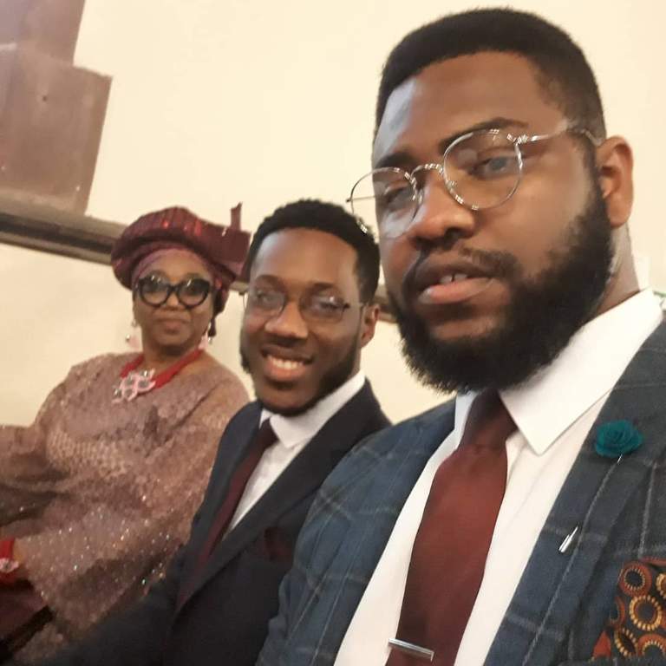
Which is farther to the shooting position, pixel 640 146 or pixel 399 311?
pixel 640 146

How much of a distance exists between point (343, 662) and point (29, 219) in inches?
54.0

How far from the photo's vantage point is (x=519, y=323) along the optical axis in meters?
0.59

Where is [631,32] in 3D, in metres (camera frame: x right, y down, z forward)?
(0.92, -0.93, 2.06)

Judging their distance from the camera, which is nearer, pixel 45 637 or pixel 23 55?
pixel 45 637

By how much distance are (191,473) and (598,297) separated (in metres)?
0.77

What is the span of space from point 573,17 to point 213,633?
6.53 feet

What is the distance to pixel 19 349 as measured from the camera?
1.64 m

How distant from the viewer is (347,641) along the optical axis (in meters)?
0.59

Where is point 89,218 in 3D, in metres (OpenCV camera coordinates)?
(-0.59, -0.28, 1.64)

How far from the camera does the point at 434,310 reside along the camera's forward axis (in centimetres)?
61

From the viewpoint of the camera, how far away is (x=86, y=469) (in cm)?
120

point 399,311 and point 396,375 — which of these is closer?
point 399,311

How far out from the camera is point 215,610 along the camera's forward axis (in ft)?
2.82

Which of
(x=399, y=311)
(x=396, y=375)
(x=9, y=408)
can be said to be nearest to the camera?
(x=399, y=311)

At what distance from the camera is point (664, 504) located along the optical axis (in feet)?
1.53

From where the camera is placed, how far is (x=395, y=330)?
75.1 inches

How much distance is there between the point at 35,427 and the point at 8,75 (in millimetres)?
895

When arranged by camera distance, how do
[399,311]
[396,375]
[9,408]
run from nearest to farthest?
[399,311]
[9,408]
[396,375]

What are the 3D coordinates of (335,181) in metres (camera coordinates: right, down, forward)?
(0.01, -0.43, 1.92)

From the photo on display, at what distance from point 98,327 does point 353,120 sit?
36.2 inches

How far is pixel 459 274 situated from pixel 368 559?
0.28 m

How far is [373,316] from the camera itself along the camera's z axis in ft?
3.74
